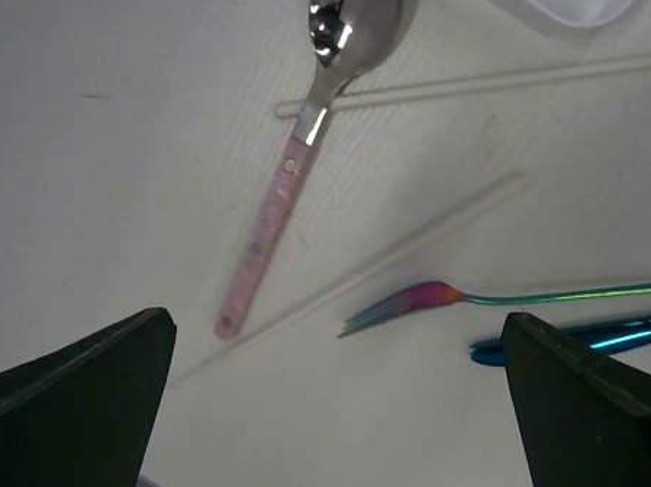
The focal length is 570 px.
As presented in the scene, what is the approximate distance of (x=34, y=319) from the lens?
1.113ft

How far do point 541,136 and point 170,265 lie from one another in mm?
199

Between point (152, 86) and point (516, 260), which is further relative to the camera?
point (152, 86)

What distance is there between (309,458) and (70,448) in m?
0.24

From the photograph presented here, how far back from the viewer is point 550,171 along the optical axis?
0.830ft

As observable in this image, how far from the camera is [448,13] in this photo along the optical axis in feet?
0.81

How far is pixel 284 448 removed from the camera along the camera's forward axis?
322 mm

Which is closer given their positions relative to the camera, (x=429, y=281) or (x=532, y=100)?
(x=532, y=100)

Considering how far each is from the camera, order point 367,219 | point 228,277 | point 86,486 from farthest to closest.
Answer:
point 228,277, point 367,219, point 86,486

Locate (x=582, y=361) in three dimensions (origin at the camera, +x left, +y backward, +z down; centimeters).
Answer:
(-4.8, -10.1, 2.2)

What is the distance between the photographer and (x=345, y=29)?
0.800 feet

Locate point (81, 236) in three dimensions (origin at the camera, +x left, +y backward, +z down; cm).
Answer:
(13.3, -31.7, -0.3)

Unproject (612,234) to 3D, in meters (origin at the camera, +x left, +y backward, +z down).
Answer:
(-0.132, -0.253, -0.004)

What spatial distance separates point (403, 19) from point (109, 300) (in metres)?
0.22

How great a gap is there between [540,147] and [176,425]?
0.829 feet

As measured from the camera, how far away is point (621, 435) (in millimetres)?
81

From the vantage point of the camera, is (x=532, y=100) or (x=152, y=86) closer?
(x=532, y=100)

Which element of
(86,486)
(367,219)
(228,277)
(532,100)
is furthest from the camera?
(228,277)

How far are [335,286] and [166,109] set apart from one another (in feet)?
0.40

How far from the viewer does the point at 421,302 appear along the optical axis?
0.28m

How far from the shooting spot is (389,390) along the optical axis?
298mm

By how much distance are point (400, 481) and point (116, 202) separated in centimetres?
21.7

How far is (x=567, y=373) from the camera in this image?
4.04 inches
